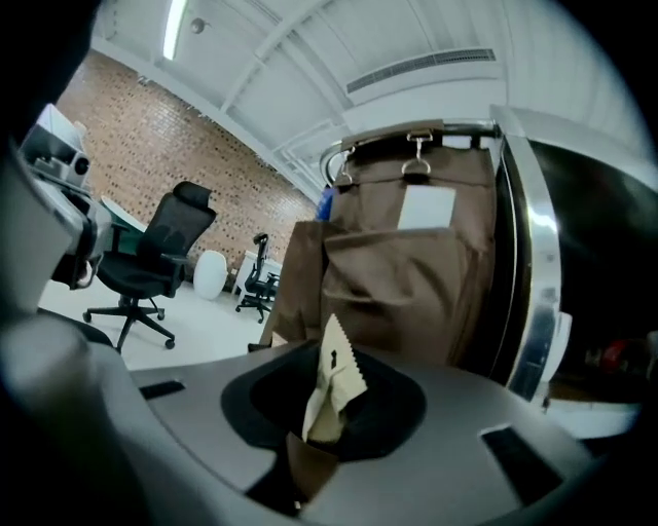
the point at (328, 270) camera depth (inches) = 5.1
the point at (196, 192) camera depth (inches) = 37.0
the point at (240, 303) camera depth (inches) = 85.0
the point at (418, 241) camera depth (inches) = 3.3
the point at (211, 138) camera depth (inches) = 66.2
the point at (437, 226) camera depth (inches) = 3.2
